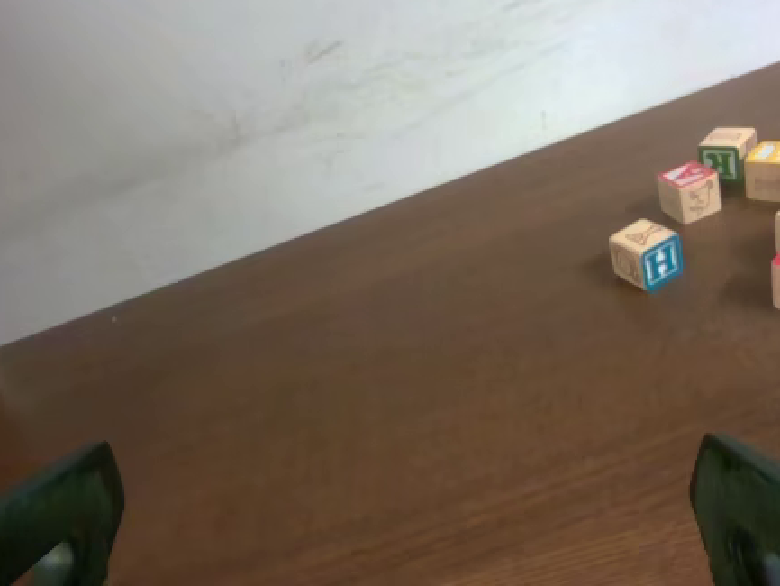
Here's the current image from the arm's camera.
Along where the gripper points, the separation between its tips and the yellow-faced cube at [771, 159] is 12.2 in.
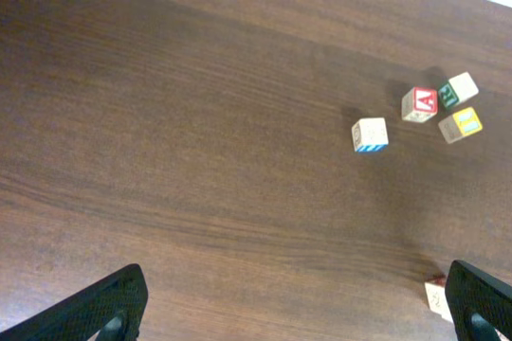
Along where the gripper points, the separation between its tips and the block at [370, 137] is 10.0 in.
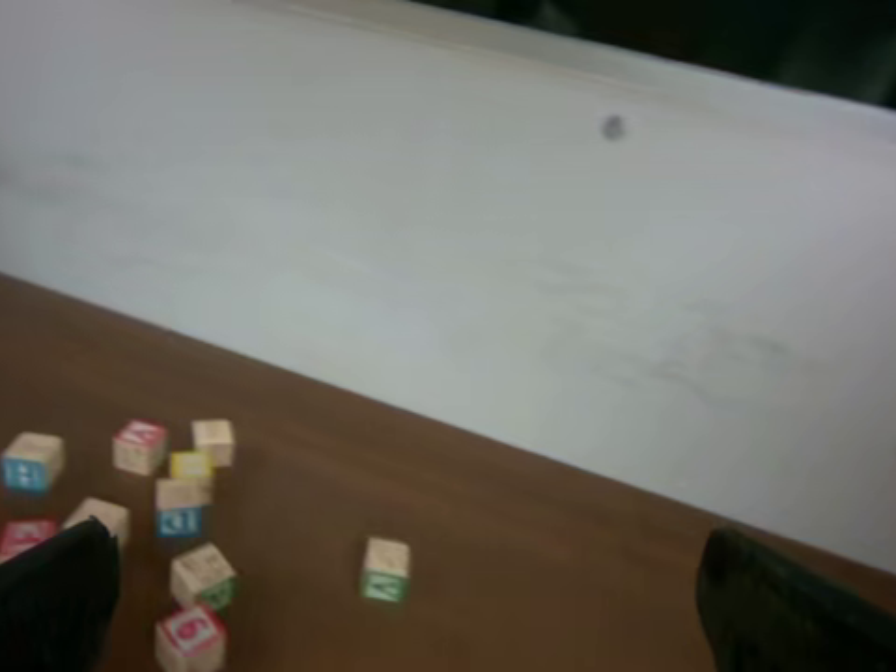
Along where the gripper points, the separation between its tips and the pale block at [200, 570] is 8.8 in.
